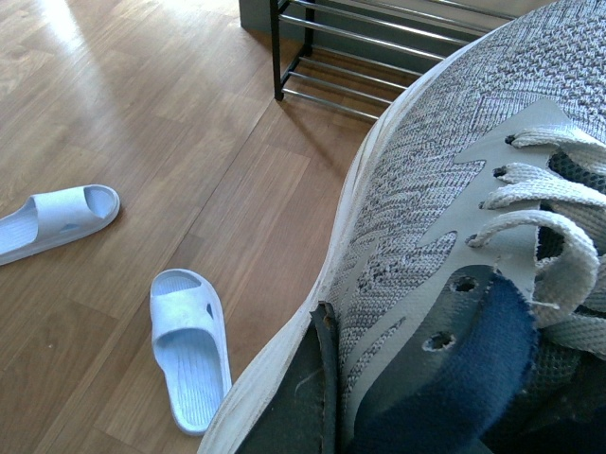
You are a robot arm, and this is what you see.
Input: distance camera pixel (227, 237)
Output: 67.6 centimetres.
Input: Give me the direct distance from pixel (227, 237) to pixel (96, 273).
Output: 23.0 centimetres.
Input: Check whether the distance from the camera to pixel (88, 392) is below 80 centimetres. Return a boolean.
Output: True
